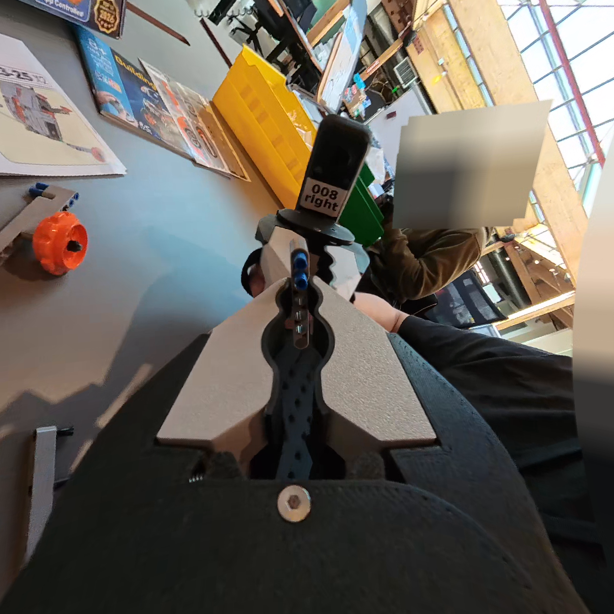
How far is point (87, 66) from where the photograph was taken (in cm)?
28.8

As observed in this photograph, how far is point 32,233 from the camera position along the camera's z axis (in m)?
0.17

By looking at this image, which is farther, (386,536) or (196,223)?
(196,223)

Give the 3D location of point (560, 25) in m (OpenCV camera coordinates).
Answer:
(4.266, -4.731, 4.831)

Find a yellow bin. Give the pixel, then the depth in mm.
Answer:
(264, 113), 494 mm

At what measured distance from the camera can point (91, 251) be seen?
0.21m

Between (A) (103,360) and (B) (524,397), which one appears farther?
(B) (524,397)

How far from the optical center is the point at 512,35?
15.113 feet

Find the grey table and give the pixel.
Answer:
[169, 245]

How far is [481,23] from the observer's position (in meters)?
4.67

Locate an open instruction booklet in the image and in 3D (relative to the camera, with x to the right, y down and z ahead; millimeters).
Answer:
(18, 113), at (-217, -146, 210)

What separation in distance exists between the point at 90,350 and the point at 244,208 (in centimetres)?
31.4

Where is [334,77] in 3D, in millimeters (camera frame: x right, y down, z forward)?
(116, -981, 1211)

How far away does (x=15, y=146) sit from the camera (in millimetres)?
196

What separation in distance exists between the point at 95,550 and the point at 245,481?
0.02m

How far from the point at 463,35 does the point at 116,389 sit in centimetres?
709.2

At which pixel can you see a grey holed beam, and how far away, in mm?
(300,318), 133 mm

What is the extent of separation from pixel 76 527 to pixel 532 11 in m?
8.03

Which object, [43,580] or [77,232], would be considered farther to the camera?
[77,232]

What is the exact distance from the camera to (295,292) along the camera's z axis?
128 mm

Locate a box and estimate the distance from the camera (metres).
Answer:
[121, 102], 0.304 metres

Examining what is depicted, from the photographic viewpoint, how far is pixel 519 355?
0.38 m
